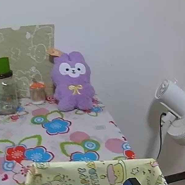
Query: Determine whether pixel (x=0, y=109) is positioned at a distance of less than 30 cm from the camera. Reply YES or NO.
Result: NO
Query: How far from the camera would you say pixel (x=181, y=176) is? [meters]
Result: about 1.219 m
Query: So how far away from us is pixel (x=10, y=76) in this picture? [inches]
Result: about 21.8 in
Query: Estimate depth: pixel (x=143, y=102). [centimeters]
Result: about 87.1 cm
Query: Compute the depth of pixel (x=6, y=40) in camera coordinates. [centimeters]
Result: about 62.9 cm
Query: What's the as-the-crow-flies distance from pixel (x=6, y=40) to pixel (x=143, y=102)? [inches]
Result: about 25.3 in
